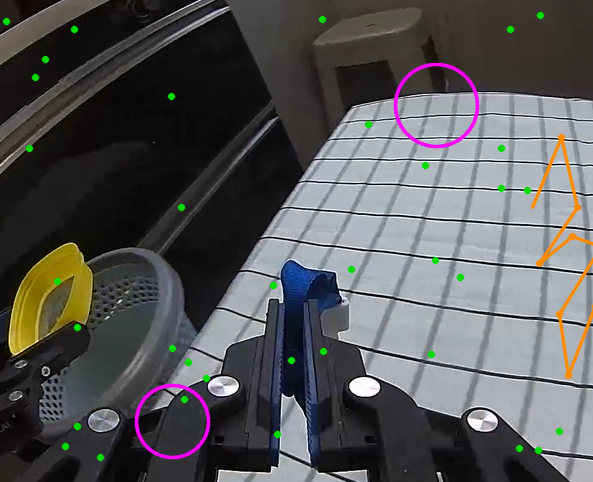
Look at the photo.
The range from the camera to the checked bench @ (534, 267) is 10.0 inches.
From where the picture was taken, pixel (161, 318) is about 13.2 inches away.
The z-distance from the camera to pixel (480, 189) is 13.2 inches.
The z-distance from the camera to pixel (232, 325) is 12.9 inches.
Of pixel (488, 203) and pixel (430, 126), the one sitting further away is pixel (430, 126).
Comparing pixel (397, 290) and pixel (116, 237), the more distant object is pixel (116, 237).
